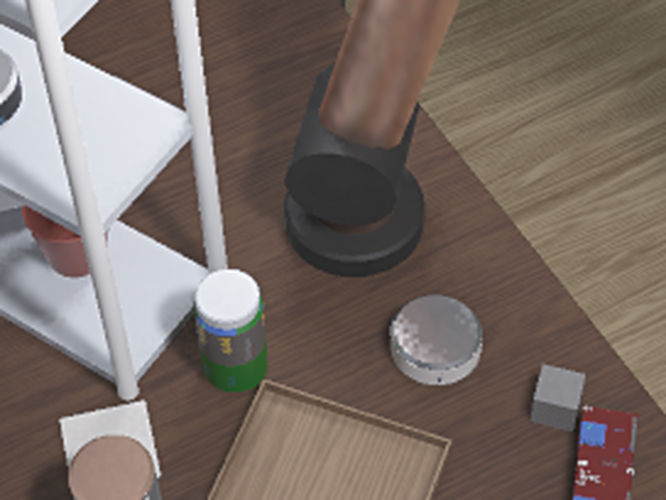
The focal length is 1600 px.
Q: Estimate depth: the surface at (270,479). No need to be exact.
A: The depth is 1.5 m.
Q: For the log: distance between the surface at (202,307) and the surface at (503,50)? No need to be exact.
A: roughly 1.6 m
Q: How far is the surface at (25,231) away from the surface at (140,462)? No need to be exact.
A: 0.4 m
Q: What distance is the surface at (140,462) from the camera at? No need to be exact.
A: The surface at (140,462) sits about 1.4 m away.
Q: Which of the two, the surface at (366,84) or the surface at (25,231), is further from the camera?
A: The surface at (25,231).
